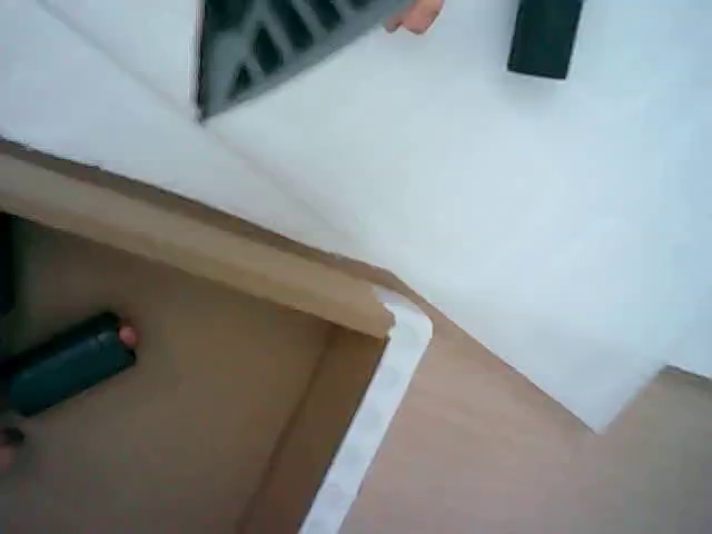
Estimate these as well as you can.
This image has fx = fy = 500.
[request] the camera and the point at x=703, y=454 more than 600 millimetres apart?
[reply] no
